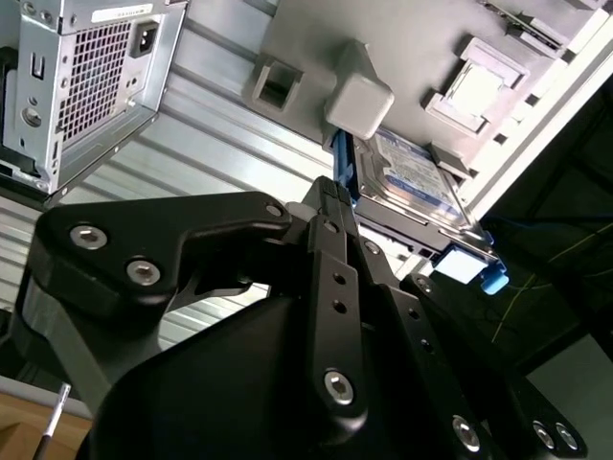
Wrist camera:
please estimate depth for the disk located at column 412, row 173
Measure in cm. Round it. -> Maybe 27 centimeters.
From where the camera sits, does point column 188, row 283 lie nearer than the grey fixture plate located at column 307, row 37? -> Yep
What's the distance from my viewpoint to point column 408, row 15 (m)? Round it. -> Point column 408, row 15 sits about 0.29 meters away.
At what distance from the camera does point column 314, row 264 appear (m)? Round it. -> That's 0.10 meters.
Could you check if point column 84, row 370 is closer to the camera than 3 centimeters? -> Nope
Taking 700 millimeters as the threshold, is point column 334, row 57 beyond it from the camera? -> Nope
